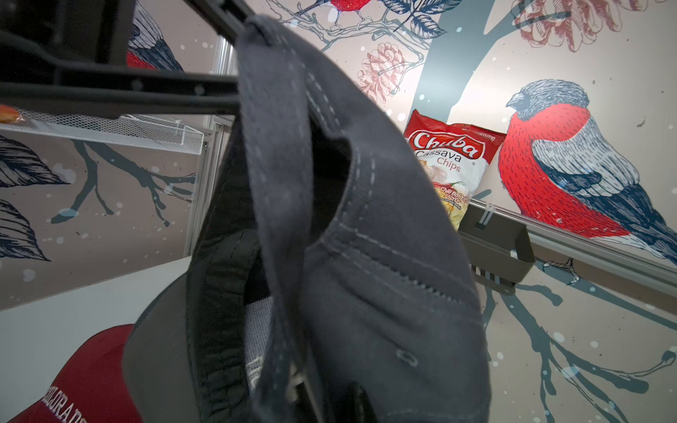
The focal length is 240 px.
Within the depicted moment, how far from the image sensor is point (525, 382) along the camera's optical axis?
19.55 inches

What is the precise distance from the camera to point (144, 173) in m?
0.62

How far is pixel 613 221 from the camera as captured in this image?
16.47 inches

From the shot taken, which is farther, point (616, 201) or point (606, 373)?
point (606, 373)

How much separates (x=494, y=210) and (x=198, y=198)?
0.81 m

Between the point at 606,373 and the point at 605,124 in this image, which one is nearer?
the point at 605,124

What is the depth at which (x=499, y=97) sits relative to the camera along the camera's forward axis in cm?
46.8

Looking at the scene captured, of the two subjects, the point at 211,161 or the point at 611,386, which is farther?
the point at 211,161

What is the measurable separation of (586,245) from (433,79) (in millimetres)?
394

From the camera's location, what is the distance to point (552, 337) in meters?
0.48

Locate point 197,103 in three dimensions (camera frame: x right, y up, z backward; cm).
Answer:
(-4.5, 3.1, -7.5)

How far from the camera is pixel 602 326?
443 mm

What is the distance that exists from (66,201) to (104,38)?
67.8 centimetres

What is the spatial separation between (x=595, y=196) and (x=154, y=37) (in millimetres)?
954

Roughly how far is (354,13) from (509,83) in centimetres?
36.9

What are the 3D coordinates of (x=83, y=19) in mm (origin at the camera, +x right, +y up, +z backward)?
(-71, 48, -65)

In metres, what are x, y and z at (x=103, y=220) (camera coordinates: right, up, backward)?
(-0.574, -0.025, -0.577)

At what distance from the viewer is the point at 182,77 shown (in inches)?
2.84

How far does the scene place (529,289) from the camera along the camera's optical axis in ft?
1.59

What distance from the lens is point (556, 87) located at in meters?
0.43

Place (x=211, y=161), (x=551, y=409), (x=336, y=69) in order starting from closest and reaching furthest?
(x=336, y=69) < (x=551, y=409) < (x=211, y=161)

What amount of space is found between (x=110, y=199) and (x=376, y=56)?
712 millimetres

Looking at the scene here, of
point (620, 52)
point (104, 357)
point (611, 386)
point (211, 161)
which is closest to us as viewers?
point (104, 357)
